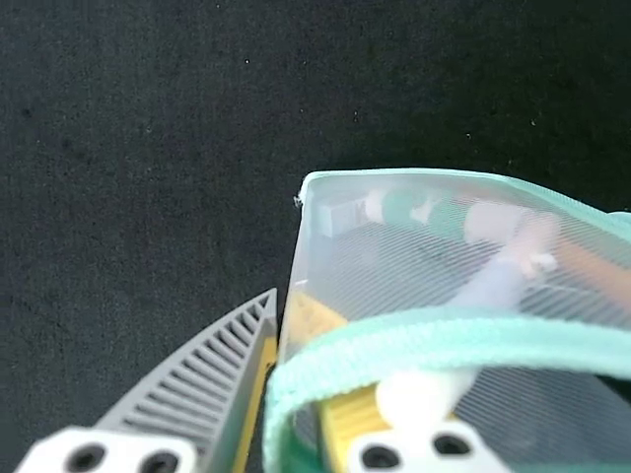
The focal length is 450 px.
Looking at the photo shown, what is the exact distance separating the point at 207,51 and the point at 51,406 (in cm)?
23.6

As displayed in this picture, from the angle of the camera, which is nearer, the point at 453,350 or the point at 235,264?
the point at 453,350

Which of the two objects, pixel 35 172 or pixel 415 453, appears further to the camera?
pixel 35 172

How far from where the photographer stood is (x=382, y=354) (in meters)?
0.082

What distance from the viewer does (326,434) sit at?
0.086 meters

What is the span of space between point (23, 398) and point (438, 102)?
0.308 metres

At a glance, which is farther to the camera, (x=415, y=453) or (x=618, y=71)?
(x=618, y=71)

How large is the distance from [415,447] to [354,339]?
0.068 ft

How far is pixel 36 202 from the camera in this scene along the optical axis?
0.264 meters

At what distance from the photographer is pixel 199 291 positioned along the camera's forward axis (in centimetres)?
27.0

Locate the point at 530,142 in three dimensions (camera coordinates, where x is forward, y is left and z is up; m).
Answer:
(0.255, -0.128, 0.050)

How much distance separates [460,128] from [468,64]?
3.5cm

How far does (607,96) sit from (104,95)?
0.284 m

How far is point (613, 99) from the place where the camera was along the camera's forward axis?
0.252 metres

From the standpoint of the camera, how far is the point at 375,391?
0.282ft

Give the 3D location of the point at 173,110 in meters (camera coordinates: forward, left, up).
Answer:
(0.256, 0.075, 0.068)

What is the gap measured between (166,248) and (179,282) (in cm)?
2.2

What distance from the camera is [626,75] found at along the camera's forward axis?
25.0cm

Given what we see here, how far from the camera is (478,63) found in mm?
250

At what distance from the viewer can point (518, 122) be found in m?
0.254

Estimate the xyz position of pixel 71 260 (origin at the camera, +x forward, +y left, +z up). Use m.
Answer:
(0.269, 0.139, -0.018)
